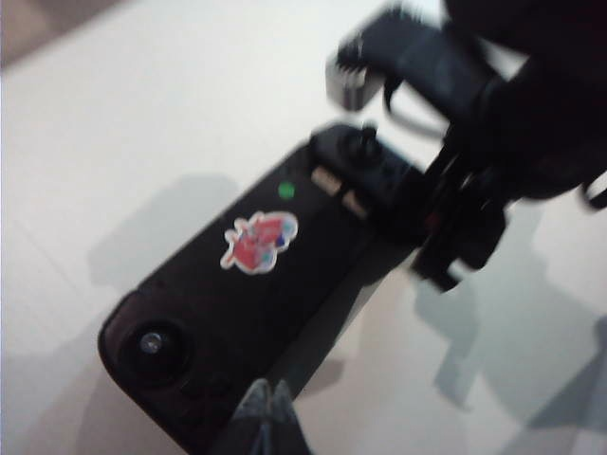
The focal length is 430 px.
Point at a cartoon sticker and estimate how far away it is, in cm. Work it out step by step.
Position in the image: (260, 237)
Endpoints: (224, 237), (287, 246)
Size in the image = sqrt((287 - 224)**2 + (246 - 237)**2) = 64 px
True size ~ 3.6 cm
Distance from the camera = focal length * true size / size in the image = 430 * 3.6 / 64 = 24.2 cm
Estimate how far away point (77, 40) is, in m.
0.307
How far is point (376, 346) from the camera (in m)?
0.268
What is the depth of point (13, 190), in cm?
25.3
